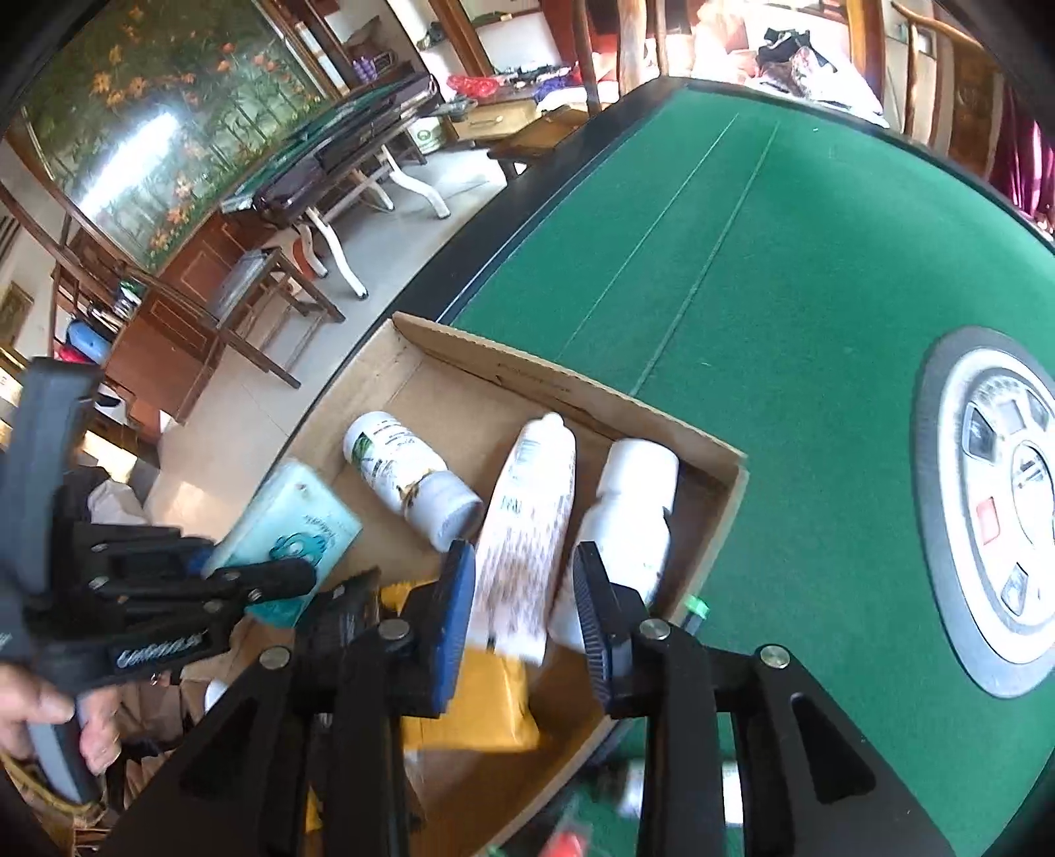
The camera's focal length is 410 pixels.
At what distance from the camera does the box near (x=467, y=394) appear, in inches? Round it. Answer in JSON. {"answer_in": 9}
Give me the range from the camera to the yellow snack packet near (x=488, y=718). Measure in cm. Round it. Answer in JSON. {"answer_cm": 12}
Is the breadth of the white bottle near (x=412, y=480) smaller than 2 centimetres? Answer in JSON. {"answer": false}
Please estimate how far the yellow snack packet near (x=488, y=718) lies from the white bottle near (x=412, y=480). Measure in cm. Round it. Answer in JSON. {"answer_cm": 10}
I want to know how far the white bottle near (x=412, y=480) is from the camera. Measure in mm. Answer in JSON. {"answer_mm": 176}
